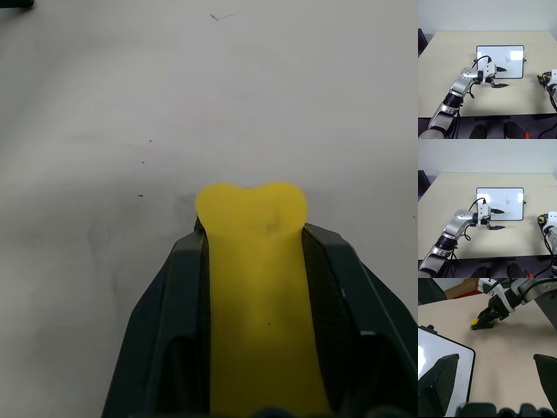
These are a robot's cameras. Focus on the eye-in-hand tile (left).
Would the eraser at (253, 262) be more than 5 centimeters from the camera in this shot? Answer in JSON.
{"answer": true}

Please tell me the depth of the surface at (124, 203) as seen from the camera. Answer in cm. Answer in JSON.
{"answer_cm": 11.4}

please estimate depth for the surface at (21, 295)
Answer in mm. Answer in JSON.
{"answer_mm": 98}

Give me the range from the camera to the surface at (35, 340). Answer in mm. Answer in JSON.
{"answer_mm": 92}

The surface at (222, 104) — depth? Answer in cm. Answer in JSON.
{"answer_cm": 13.6}

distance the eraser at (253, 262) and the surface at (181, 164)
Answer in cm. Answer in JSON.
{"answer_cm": 4.8}

